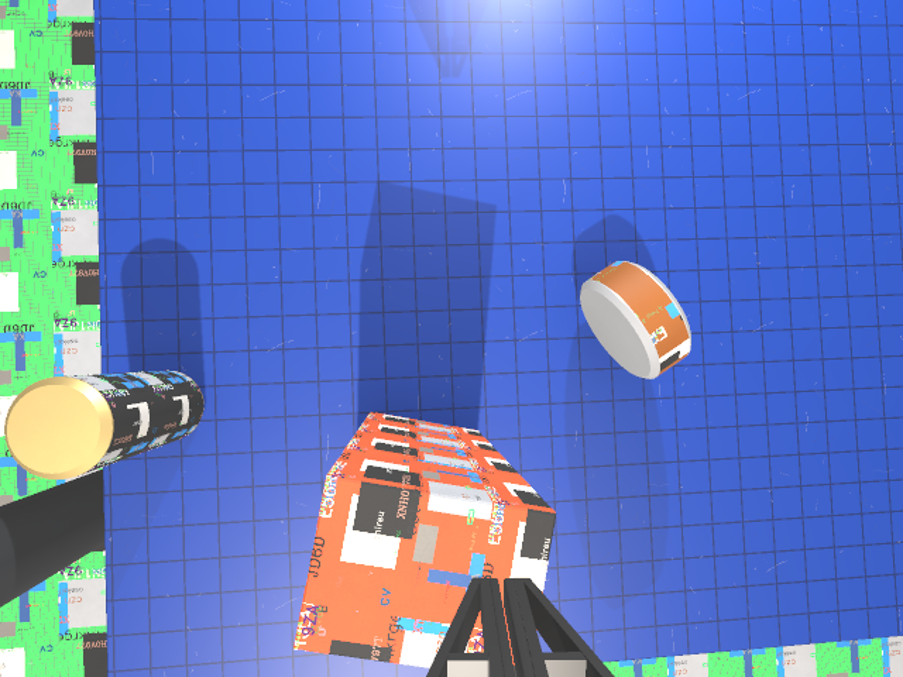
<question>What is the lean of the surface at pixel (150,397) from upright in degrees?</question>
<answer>0</answer>
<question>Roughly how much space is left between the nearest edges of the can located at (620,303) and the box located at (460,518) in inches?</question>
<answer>4.7</answer>
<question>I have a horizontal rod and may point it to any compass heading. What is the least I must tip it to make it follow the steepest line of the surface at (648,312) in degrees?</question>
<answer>8</answer>
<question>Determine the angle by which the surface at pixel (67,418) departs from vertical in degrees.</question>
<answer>90</answer>
